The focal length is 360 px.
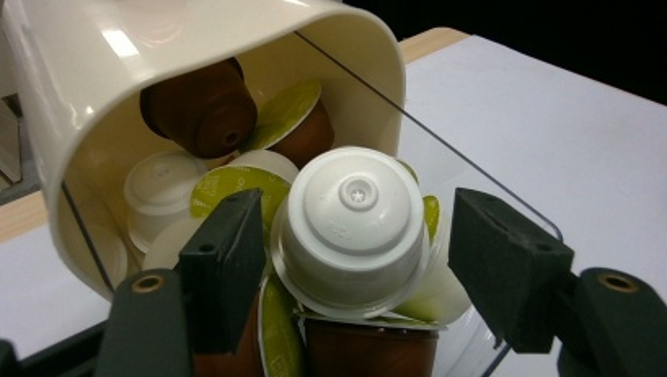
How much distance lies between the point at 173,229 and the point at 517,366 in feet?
0.739

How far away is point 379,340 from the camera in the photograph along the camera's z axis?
96mm

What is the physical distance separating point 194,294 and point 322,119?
0.127 m

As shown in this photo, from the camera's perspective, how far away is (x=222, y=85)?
153 mm

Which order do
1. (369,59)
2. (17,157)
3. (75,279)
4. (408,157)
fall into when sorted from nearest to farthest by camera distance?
(369,59)
(75,279)
(408,157)
(17,157)

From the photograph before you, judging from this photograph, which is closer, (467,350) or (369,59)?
(369,59)

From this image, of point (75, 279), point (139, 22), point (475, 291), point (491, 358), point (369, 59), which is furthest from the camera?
point (75, 279)

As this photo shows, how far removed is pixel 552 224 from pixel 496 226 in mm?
264

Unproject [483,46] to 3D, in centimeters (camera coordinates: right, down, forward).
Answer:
(22.3, -21.1, 52.5)

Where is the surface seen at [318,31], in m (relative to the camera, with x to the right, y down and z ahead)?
(-0.007, -0.071, 0.159)

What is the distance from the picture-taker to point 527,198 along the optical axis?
321mm

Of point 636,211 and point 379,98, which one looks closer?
point 379,98

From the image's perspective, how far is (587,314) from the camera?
0.059m

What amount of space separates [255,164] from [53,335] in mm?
243

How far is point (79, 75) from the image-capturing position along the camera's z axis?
9.5 centimetres

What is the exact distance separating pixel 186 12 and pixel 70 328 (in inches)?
10.62

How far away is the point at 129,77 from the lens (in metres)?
0.086

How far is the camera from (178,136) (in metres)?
0.159

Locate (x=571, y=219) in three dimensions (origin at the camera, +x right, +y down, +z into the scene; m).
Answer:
(0.203, 0.026, 0.302)

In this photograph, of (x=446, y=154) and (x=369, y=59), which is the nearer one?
(x=369, y=59)

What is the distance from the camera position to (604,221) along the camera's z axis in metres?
0.299

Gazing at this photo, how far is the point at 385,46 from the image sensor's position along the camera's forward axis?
13.0cm

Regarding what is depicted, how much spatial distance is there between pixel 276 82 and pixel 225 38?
10.1 centimetres
